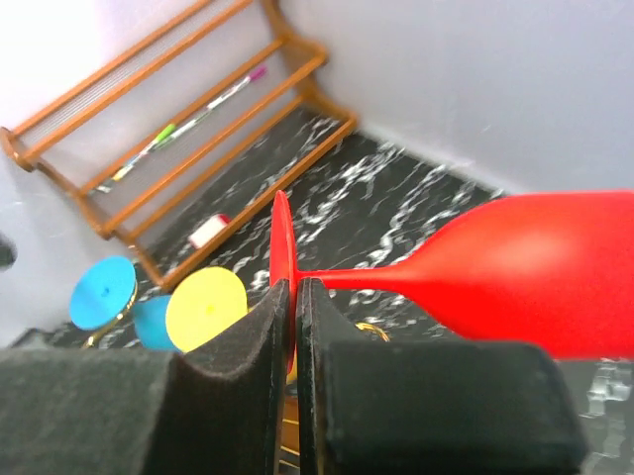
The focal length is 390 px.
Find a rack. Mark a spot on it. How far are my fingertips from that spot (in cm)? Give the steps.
Where the fingertips would meet: pixel (296, 285), depth: about 14.9 cm
Rack: pixel (27, 143), depth: about 54.6 cm
Forward = object depth - fingertip depth = 54.6 - 14.9 = 39.7 cm
Right of the fingertips: about -40.4 cm
Down from the fingertips: about -15.5 cm
Total distance = sqrt(forward^2 + right^2 + down^2) = sqrt(39.7^2 + (-40.4)^2 + (-15.5)^2) = 58.7 cm
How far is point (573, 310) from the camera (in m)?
0.15
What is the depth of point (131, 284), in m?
0.37
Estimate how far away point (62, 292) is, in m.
0.76
